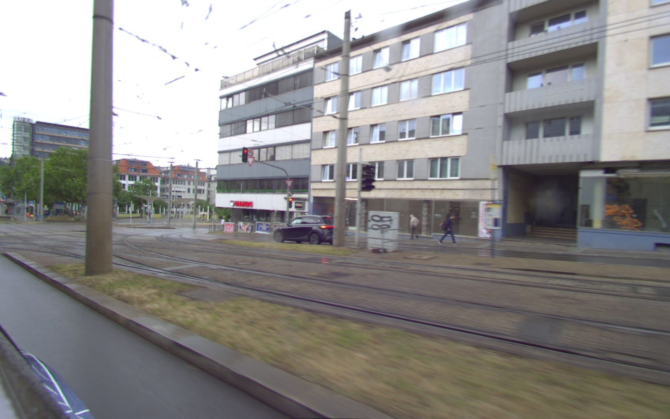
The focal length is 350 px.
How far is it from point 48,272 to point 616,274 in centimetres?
1345

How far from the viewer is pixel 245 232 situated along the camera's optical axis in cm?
3140

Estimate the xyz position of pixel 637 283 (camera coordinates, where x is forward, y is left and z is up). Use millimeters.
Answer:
(7250, -6411, -1522)

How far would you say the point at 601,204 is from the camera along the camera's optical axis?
1734 centimetres

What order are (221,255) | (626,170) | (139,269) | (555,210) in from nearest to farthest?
(139,269) < (221,255) < (626,170) < (555,210)

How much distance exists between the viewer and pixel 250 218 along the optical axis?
38.2 m

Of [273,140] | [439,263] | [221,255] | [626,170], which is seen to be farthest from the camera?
[273,140]

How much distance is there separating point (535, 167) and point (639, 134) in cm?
588

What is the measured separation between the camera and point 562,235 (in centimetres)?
2256

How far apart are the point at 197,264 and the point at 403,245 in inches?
295

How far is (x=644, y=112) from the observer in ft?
51.6

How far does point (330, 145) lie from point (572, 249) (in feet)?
60.5

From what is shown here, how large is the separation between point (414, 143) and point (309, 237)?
1050cm

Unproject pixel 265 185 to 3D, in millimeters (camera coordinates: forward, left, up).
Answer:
(39296, 7263, 2474)

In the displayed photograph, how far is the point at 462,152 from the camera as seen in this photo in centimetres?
2177

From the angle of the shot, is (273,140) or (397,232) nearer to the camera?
(397,232)

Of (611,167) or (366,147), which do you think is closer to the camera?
(611,167)

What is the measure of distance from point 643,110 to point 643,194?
25.4ft

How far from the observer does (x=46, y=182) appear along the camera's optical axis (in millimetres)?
71440

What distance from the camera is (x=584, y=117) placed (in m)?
18.3

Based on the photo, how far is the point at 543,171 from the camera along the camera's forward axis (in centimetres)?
2302

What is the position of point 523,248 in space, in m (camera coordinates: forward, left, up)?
(17.74, -9.89, -1.97)

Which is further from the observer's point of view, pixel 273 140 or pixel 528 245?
pixel 273 140
